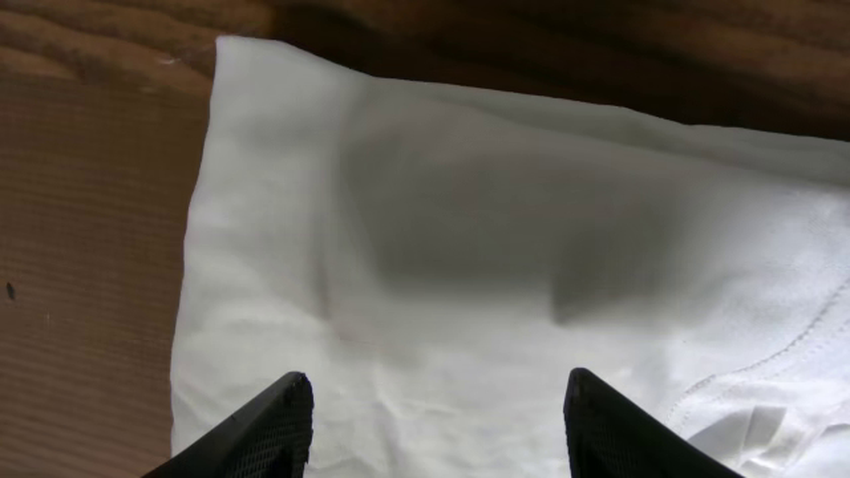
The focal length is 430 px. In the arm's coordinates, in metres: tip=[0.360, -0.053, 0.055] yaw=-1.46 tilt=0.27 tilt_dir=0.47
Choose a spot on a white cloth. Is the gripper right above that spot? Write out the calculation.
White cloth: pixel (458, 240)
Where the gripper would land: (439, 313)
Error right in the picture ≈ 0.006 m
Error up in the picture ≈ 0.025 m
Picture right, in the arm's axes = (cos(yaw), sin(yaw)) = (cos(-1.46), sin(-1.46)) = (0.111, -0.994)
Picture up, in the arm's axes = (-sin(yaw), cos(yaw)) = (0.994, 0.111)
Move = error right × picture right + error up × picture up = 0.006 × (0.111, -0.994) + 0.025 × (0.994, 0.111) = (0.026, -0.003) m
New position = tip + move = (0.360, -0.053) + (0.026, -0.003) = (0.386, -0.056) m
Length of the move = √(0.026² + (-0.003)²) = 0.026 m
Lined up (within 0.02 m)? 0.026 ≥ 0.02, so no
